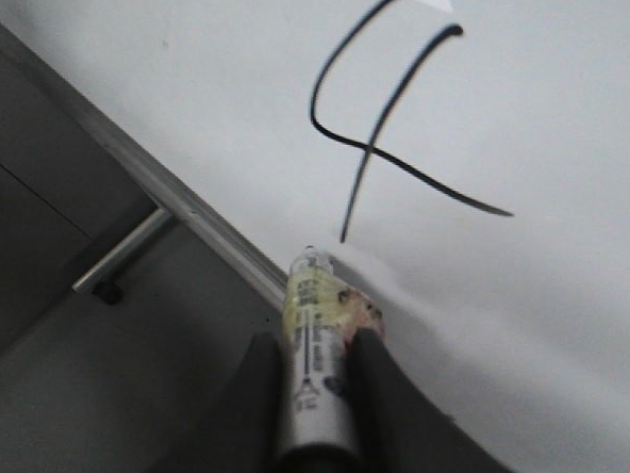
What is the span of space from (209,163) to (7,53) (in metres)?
0.244

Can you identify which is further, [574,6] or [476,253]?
[476,253]

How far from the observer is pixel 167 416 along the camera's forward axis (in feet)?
4.020

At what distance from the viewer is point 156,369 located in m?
1.284

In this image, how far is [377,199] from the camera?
7.69 inches

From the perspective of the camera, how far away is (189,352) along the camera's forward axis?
128.6 centimetres

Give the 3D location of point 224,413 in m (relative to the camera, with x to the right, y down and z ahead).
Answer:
(-0.014, 0.027, 0.081)

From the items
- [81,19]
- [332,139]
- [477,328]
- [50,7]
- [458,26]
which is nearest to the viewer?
[458,26]

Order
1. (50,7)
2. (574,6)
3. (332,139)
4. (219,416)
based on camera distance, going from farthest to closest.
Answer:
(50,7) → (332,139) → (574,6) → (219,416)

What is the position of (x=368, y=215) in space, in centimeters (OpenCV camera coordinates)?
(2.1, -0.8, 20.0)

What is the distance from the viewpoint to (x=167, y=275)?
139.4 cm

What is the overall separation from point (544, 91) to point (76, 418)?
4.491ft

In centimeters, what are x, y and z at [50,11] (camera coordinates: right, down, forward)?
(-17.4, -14.8, 34.5)

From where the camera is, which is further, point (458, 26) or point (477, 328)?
point (477, 328)

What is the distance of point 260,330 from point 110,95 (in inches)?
39.88

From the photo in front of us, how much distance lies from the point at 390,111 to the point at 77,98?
24.6 cm

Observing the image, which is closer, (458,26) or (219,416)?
(219,416)

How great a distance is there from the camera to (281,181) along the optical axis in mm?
229

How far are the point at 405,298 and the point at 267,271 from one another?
0.077 meters

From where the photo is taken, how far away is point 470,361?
7.26 inches

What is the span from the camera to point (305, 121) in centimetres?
21.1

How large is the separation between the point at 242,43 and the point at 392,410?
187mm

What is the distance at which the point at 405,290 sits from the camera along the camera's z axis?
0.197 m
